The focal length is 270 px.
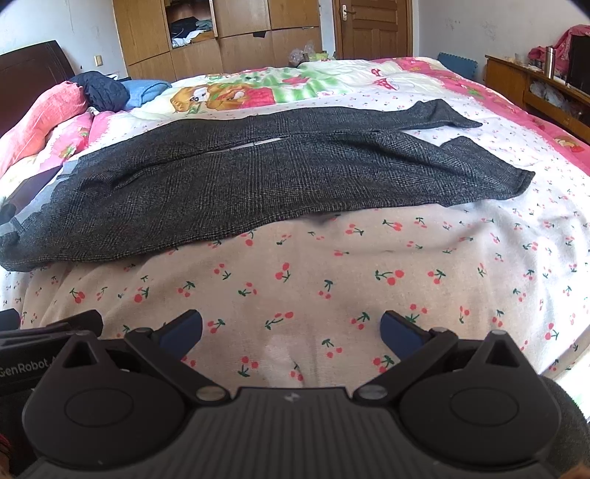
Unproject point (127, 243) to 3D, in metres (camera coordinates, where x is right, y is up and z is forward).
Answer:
(-0.162, 0.006, 0.233)

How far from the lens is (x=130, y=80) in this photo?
0.77 meters

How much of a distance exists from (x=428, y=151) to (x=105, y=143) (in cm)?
65.1

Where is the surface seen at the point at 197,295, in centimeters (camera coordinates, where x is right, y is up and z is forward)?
(-6.4, -3.1, 17.3)

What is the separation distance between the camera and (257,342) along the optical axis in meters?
0.14

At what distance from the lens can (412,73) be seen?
68.9 cm

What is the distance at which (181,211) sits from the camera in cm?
26.4

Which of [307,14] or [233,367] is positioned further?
[307,14]

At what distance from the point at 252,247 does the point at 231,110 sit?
1.531ft

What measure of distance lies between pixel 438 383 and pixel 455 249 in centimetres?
14.5

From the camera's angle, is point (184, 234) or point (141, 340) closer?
point (141, 340)

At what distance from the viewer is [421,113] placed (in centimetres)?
44.4

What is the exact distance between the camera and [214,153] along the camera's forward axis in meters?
0.33

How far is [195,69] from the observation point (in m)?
1.75

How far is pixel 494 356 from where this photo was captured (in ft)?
0.21

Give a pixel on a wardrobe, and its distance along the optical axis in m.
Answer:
(221,33), 1.561 m

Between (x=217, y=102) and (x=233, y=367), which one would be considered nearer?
(x=233, y=367)

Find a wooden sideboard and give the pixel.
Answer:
(538, 88)

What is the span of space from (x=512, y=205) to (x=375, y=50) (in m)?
2.92
